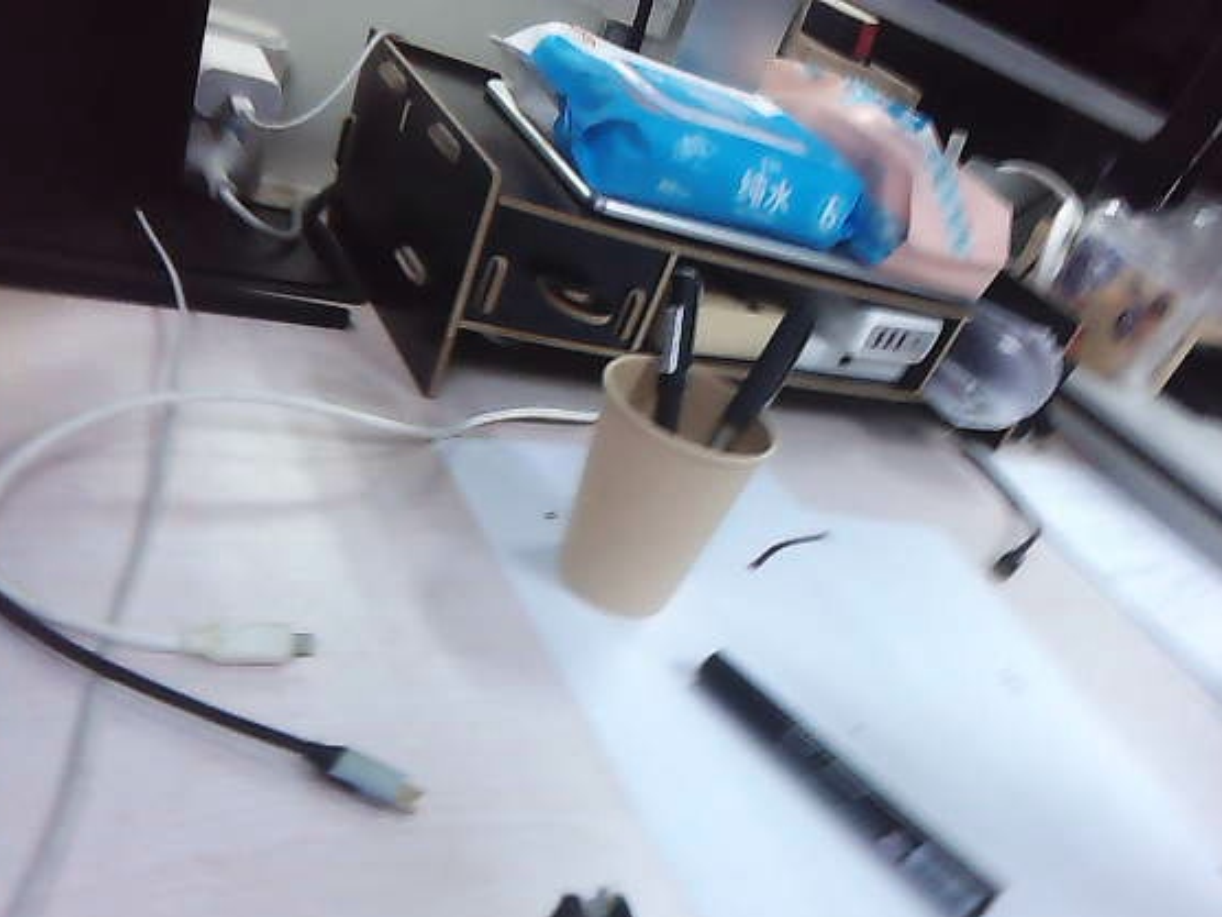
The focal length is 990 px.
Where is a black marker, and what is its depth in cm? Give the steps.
Pixel: (919, 856)
Opposite edges: (699, 671), (983, 911)
Apparent size = √((983 - 699)² + (911 - 671)²) = 372 px
Physical size ≈ 13.6 cm
Depth = focal length · physical size / apparent size = 990 · 13.6 / 372 = 36.2 cm
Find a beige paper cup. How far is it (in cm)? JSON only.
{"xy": [660, 493], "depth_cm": 38.6}
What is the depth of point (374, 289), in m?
0.559
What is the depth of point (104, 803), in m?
0.269
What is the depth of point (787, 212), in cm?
55.5
